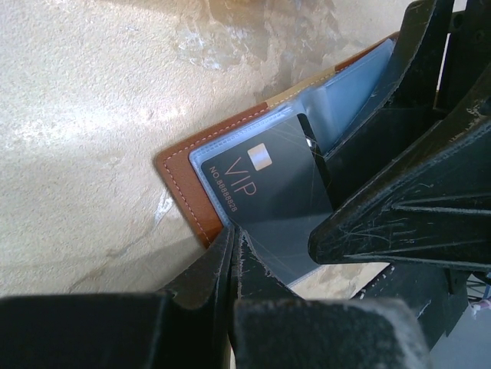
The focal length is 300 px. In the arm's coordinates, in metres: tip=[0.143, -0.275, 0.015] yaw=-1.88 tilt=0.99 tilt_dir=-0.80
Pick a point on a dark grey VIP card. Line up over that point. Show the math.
Dark grey VIP card: pixel (266, 181)
Spot straight below the gripper: (227, 234)
Error right in the image ≈ 0.011 m
Error up in the image ≈ 0.027 m
Image right, in the arm's axes = (cos(yaw), sin(yaw)) = (cos(-1.88), sin(-1.88)) = (-0.304, -0.953)
Image up, in the arm's axes = (-sin(yaw), cos(yaw)) = (0.953, -0.304)
Move = error right × image right + error up × image up = 0.011 × (-0.304, -0.953) + 0.027 × (0.953, -0.304) = (0.022, -0.019) m
Goal = tip + move = (0.143, -0.275) + (0.022, -0.019) = (0.165, -0.294) m
Distance to move = √(0.022² + (-0.019)²) = 0.029 m
Lined up before moving (within 0.02 m)? 0.029 ≥ 0.02, so no
